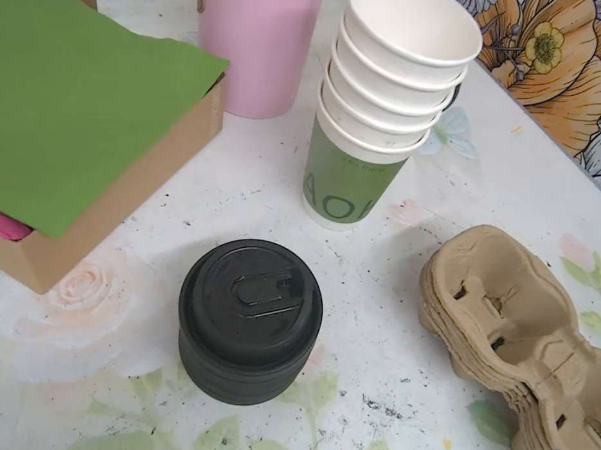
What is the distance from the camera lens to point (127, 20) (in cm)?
48.2

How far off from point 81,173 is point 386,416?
25.6 centimetres

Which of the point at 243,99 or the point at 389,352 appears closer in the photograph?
the point at 389,352

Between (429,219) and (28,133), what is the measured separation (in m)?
0.335

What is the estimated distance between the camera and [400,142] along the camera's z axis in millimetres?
283

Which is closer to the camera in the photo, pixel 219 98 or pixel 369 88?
pixel 369 88

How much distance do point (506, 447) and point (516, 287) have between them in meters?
0.113

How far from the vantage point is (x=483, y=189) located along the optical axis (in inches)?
18.40

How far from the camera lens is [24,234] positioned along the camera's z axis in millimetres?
264

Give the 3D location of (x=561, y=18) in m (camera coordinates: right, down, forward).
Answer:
(0.367, -0.270, 0.589)

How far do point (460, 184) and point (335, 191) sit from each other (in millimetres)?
192

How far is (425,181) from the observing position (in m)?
0.452

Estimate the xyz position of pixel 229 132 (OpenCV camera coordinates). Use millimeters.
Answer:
(-66, -83, 425)

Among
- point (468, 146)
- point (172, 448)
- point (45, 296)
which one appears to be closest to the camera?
point (172, 448)

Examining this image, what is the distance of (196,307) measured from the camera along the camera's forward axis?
257mm

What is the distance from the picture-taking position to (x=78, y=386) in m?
0.274

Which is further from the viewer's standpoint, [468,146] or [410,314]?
[468,146]

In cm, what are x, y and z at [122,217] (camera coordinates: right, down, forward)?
(-13.3, -0.5, 33.7)

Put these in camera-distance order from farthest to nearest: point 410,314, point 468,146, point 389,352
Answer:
point 468,146 > point 410,314 > point 389,352

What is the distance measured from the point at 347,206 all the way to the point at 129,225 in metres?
0.170

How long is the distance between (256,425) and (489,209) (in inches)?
12.55

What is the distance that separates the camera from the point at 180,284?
0.327 m

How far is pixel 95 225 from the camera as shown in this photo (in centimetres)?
31.0
